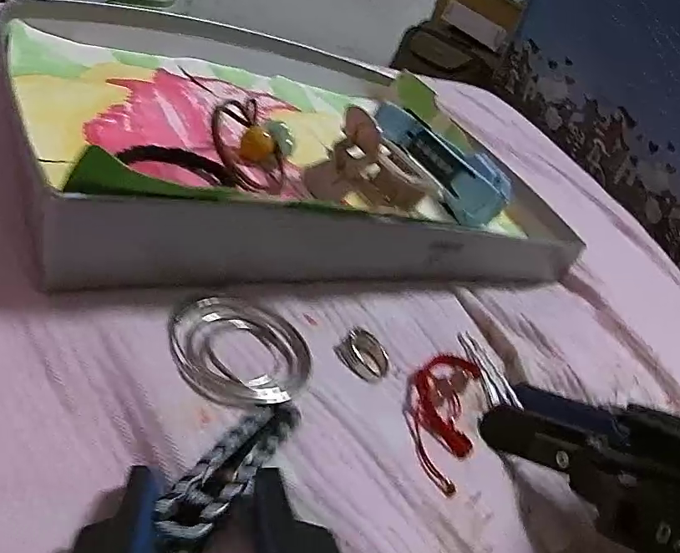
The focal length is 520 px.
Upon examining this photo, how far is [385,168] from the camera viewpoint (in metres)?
0.24

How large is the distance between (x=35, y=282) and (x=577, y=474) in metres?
0.18

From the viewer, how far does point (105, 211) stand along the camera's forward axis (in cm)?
12.3

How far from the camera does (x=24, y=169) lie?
140mm

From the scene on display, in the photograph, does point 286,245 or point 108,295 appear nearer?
point 108,295

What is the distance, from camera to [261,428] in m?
0.12

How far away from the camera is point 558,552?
5.54 inches

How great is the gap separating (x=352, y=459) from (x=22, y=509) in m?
0.09

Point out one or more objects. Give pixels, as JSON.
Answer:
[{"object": "blue-grey braided bracelet", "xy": [205, 482]}]

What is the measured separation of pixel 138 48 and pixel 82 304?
0.839 ft

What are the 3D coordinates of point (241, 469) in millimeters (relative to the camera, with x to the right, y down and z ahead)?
(-21, 43, 108)

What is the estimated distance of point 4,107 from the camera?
19.7 centimetres

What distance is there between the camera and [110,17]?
0.966ft

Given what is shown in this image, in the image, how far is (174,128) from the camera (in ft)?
0.81

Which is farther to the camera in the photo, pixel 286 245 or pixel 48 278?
pixel 286 245

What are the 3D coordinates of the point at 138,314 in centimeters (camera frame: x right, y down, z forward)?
(-5.8, 1.0, 14.1)

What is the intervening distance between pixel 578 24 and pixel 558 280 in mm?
1197

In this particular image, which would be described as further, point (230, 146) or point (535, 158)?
point (535, 158)
